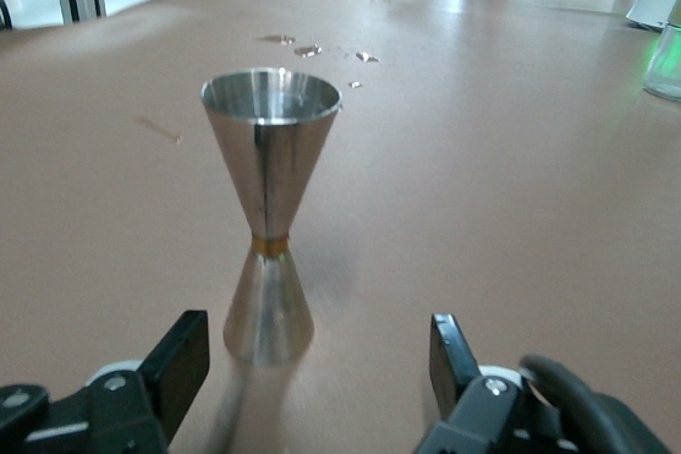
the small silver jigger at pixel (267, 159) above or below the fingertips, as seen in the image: above
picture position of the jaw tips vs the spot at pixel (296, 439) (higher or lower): higher
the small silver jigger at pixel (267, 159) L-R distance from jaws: left 1.6 centimetres
